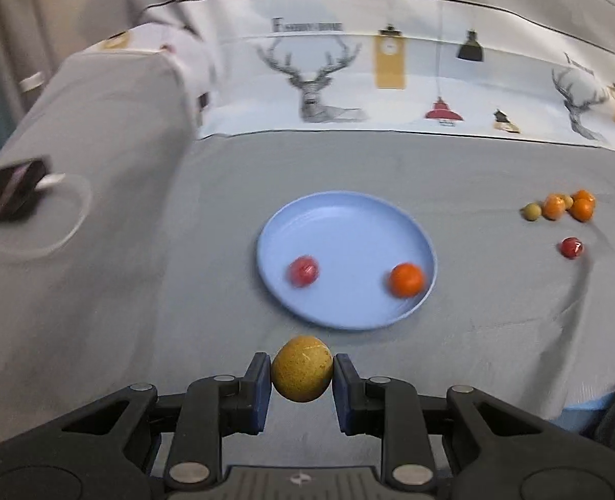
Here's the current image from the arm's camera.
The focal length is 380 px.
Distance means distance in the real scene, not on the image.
The distance from the spot at pixel (x=350, y=268) to the spot at pixel (x=277, y=215) is eleven centimetres.
Looking through the camera, the spot at pixel (x=179, y=268) is about forty-two centimetres away.
The straight-line distance between the spot at pixel (x=472, y=259) and the spot at pixel (x=174, y=228) is thirty-eight centimetres.
Going straight from the spot at pixel (x=70, y=485) to the spot at pixel (x=179, y=268) covers thirty-nine centimetres.
The camera sees the spot at pixel (x=277, y=215) at a depth of forty-six centimetres.
Between the spot at pixel (x=416, y=363) and the spot at pixel (x=350, y=268), the nearer to the camera turns out to be the spot at pixel (x=416, y=363).
The spot at pixel (x=472, y=259) has a depth from the camera of forty-six centimetres.
The range from the camera to the spot at pixel (x=70, y=485) is five centimetres.
